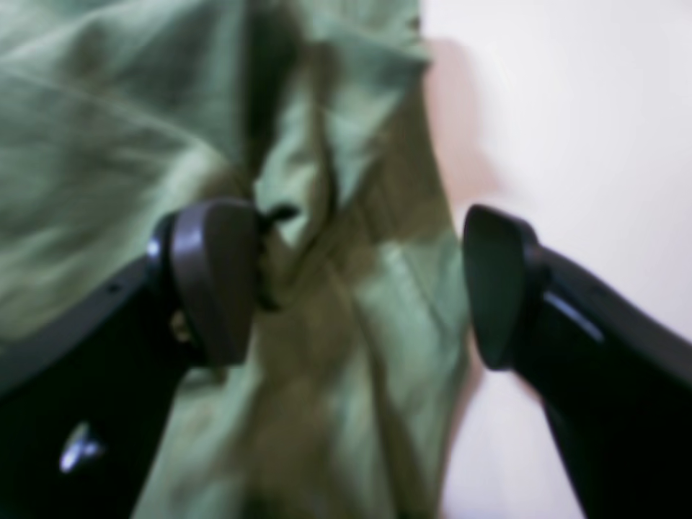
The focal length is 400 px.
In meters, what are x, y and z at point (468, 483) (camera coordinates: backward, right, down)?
(-0.118, 0.037, 0.068)

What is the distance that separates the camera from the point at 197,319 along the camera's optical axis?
0.081 metres

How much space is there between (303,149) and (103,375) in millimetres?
74

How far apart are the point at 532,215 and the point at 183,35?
11.9cm

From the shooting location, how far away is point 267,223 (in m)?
0.113

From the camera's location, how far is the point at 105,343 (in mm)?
66

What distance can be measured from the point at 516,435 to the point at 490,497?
2.1 cm

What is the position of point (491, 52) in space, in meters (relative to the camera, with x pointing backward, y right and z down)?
(-0.129, 0.049, -0.069)

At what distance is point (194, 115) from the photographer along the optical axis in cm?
12.1

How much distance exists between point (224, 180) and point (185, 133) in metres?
0.020

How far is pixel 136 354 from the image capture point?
7.3 centimetres

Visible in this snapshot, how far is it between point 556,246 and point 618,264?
0.79 inches

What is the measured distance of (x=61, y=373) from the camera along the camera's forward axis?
0.057m

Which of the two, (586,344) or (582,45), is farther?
(582,45)

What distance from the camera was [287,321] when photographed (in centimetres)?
11.2

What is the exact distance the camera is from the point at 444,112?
127 mm

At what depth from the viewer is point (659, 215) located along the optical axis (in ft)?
0.398

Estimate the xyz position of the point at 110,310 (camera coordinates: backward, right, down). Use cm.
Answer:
(-6.8, -4.0, 0.9)

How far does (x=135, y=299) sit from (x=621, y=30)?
0.165 metres

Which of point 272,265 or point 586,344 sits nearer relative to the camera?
point 586,344

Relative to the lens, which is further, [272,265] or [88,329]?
[272,265]
